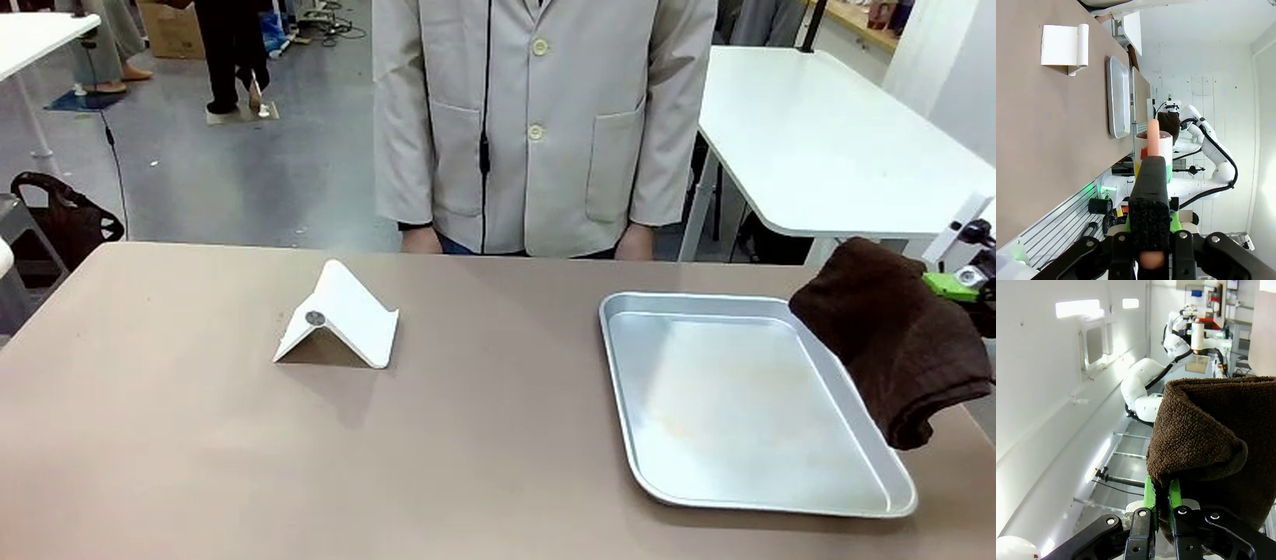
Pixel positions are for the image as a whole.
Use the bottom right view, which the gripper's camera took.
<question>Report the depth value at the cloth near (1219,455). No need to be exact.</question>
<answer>Its depth is about 10 centimetres.</answer>
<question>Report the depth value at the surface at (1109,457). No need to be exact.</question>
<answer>Its depth is about 399 centimetres.</answer>
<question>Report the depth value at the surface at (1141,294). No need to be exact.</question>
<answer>Its depth is about 459 centimetres.</answer>
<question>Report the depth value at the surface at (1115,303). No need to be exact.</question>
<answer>Its depth is about 341 centimetres.</answer>
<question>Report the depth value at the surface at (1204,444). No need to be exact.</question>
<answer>Its depth is about 10 centimetres.</answer>
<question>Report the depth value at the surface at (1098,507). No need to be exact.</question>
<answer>Its depth is about 323 centimetres.</answer>
